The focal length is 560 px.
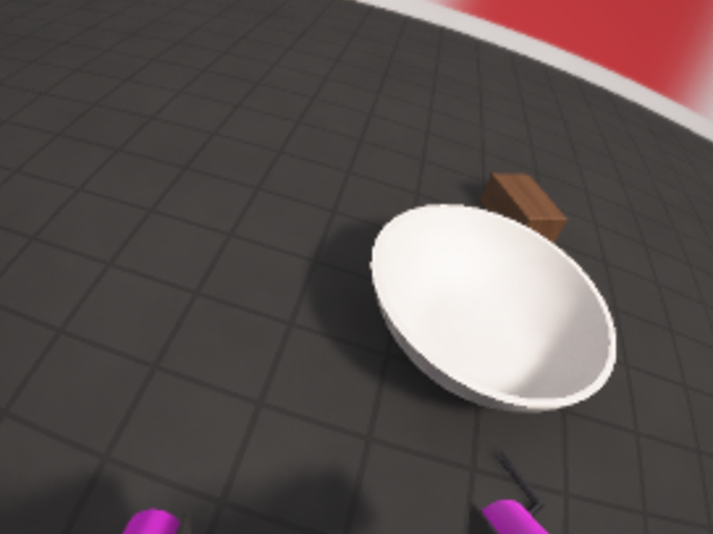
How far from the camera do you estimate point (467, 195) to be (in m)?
0.304

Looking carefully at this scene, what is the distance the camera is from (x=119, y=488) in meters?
0.142

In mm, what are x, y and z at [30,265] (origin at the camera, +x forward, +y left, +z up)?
(192, 126, 2)

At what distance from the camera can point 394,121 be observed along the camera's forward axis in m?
0.348

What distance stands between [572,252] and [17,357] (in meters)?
0.267

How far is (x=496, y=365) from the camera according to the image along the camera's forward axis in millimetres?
211

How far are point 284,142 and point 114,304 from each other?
5.65 inches

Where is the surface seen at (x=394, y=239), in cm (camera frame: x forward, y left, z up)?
(21.8, -1.5, 1.1)

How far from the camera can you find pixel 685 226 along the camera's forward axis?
363 mm

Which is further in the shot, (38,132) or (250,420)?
(38,132)

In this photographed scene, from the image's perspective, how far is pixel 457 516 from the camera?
164 mm

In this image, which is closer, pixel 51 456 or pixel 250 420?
pixel 51 456

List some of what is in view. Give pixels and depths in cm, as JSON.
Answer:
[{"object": "bowl", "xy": [491, 310], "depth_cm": 23.3}, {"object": "block", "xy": [522, 202], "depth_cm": 27.6}]

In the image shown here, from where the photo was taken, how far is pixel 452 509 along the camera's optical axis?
0.166 metres

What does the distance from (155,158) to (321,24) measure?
265 mm

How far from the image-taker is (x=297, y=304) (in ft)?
0.699

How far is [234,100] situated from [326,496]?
24.3 cm

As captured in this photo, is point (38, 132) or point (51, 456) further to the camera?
point (38, 132)
